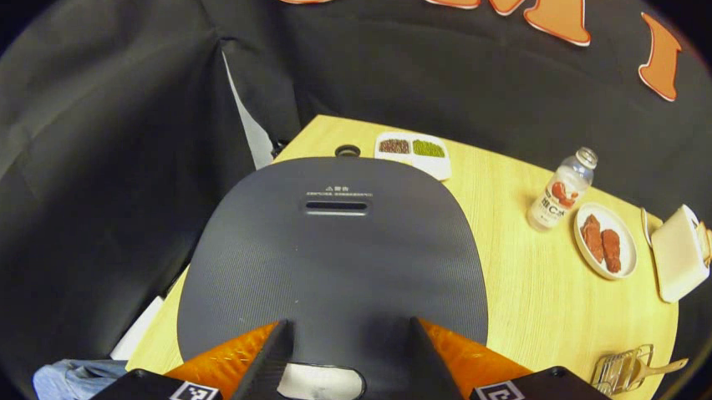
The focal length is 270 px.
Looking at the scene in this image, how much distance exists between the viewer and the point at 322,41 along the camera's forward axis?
58.2cm

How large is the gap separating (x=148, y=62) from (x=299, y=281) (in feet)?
2.548

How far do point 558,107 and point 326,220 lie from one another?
580mm

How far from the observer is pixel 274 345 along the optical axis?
11.2 centimetres

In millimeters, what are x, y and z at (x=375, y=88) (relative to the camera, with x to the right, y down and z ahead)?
(54, -332, 647)

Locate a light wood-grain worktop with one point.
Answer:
(529, 303)

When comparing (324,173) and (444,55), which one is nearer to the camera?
(324,173)

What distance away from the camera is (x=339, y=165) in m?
0.255

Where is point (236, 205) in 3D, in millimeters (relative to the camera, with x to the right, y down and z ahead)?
(-107, 5, 223)

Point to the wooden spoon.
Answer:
(659,368)

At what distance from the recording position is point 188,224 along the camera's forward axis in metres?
0.877

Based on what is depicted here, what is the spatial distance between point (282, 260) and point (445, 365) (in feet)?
0.455

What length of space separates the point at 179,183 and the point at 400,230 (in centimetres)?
85.8

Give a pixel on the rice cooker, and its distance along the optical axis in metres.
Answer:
(332, 278), 0.178 metres

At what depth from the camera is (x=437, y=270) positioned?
0.180 meters

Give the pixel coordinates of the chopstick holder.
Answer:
[619,370]

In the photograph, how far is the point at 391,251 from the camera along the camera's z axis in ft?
0.631

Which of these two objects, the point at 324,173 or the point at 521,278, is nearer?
the point at 324,173

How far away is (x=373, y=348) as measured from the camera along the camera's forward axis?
0.144 metres

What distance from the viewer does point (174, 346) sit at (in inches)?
10.66

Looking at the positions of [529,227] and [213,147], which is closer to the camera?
[529,227]
